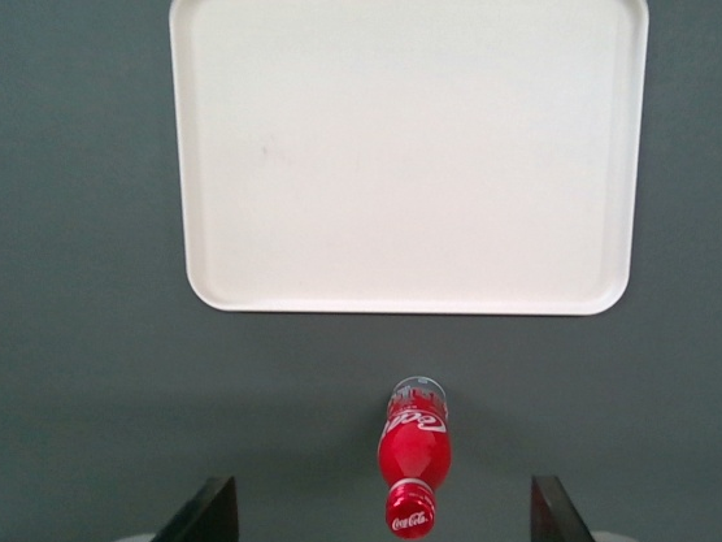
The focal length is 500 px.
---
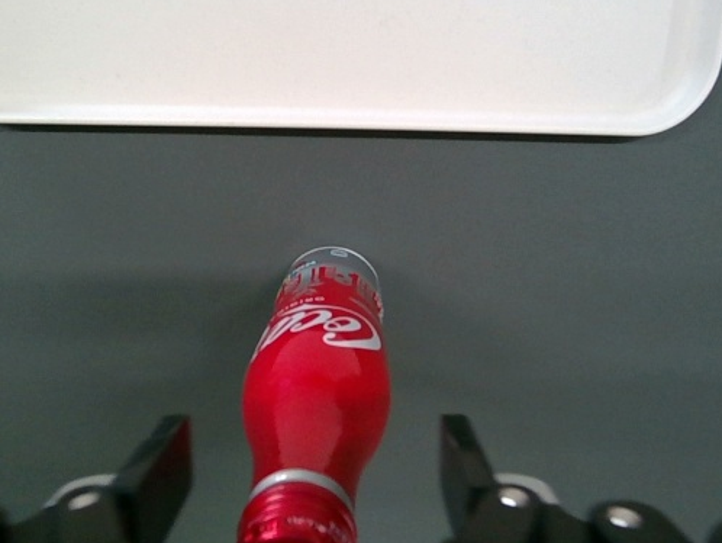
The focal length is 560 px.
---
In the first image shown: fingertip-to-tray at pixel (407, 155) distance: 32 cm
